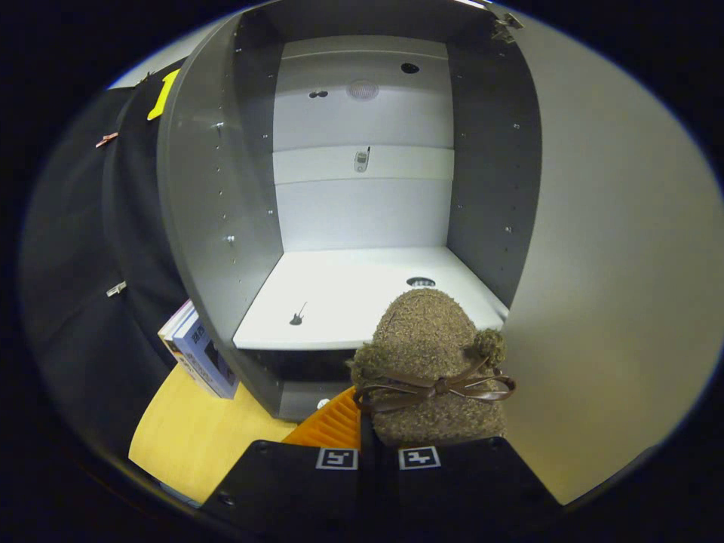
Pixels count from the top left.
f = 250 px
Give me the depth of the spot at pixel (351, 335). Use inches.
about 9.9 in

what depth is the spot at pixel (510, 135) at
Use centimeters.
about 22.1 cm

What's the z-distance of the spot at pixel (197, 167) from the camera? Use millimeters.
about 176 mm

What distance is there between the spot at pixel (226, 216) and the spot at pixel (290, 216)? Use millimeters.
about 223 mm

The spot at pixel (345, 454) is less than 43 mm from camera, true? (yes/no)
no

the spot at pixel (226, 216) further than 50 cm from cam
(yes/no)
no

